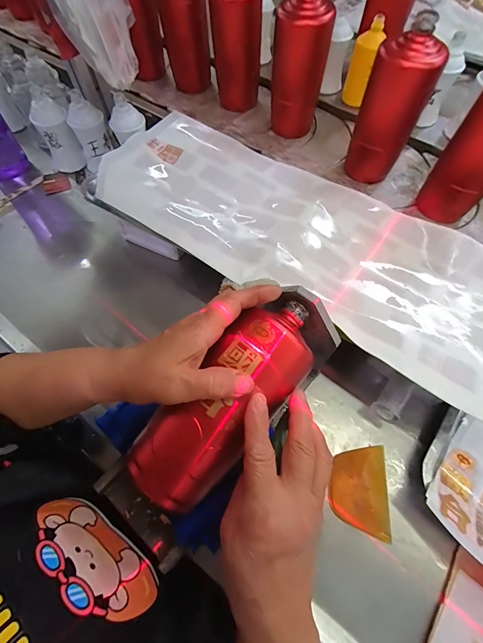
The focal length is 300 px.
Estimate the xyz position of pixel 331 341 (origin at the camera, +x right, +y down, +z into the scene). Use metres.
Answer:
(0.090, 0.020, 0.300)

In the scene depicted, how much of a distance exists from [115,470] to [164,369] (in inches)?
5.76

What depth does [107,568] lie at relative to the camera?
0.25 meters

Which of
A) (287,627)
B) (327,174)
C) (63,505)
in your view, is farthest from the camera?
(327,174)

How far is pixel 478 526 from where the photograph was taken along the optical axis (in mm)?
292

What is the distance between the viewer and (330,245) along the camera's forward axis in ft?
1.33

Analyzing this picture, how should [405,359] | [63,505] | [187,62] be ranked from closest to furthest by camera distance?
[63,505] → [405,359] → [187,62]

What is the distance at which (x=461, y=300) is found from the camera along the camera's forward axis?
367mm

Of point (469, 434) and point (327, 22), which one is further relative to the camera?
point (327, 22)

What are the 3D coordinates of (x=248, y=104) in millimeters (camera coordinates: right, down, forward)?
(13, -427, 590)

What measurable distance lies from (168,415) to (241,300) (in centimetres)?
11.1

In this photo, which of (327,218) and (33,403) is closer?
(33,403)

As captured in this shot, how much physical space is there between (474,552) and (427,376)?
16.0cm

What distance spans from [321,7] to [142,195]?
0.36 m

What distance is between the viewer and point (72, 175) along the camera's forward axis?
0.54m

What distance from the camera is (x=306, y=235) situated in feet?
1.32

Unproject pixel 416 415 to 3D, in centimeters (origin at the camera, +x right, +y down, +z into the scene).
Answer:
(21.1, 11.4, 36.3)

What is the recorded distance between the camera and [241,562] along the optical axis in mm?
189

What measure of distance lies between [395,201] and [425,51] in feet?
0.60

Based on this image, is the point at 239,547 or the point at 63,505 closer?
the point at 239,547

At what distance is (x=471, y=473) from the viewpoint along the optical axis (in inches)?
12.83

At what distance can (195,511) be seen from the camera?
265 millimetres

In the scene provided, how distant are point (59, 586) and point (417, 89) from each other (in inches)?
24.60
